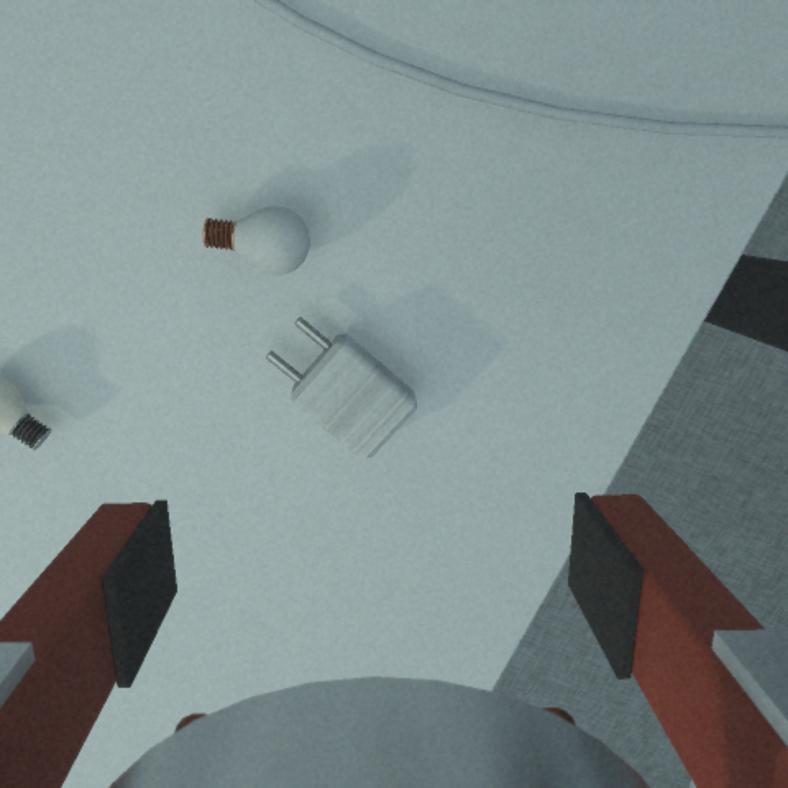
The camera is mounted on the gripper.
How does the arm need to move the fingertips, in the gripper frame, to reach the bulb at pixel (263, 238)? No need to be exact. Tell me briefly. Answer: 2 inches to the left, 2 inches up and 5 inches forward in the gripper frame.
Work out how the tool tip must move in its own frame to touch the spot at (94, 123). No need to be exact. Tell me briefly. Answer: 4 inches to the left, 4 inches up and 6 inches forward, gripper frame.
In the approach direction, what's the distance between the fingertips and the charger? No need to be exact. Tell me briefly. Answer: It's 5 inches.
How far is it from the fingertips to the spot at (197, 384)? No need to be exact. Tell me briefly. Answer: Something like 7 inches.
